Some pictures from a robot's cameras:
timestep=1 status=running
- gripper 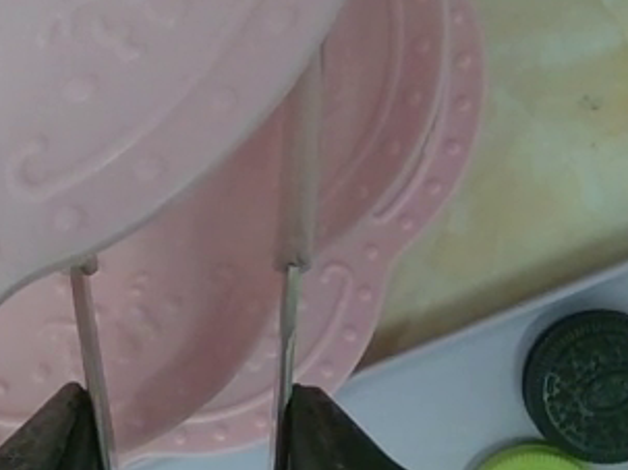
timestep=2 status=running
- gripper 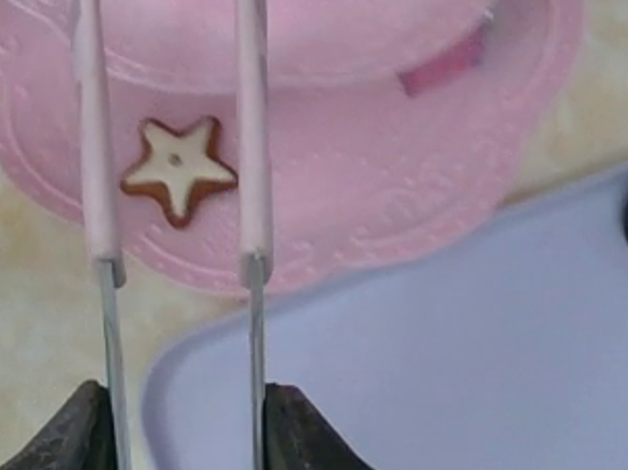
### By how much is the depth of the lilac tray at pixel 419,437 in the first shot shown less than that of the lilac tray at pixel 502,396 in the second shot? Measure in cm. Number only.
7.9

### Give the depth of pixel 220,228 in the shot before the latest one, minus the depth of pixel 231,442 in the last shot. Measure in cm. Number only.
-17.8

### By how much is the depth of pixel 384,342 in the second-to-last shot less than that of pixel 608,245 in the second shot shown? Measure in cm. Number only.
9.6

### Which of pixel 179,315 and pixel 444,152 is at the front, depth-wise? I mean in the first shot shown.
pixel 179,315

